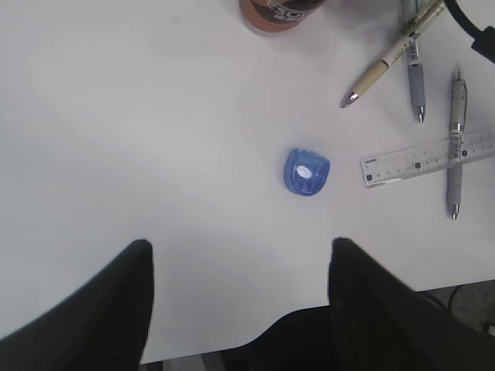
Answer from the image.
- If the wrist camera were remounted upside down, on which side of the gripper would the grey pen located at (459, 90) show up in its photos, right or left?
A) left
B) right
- A
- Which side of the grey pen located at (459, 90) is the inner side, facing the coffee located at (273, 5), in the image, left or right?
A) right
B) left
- B
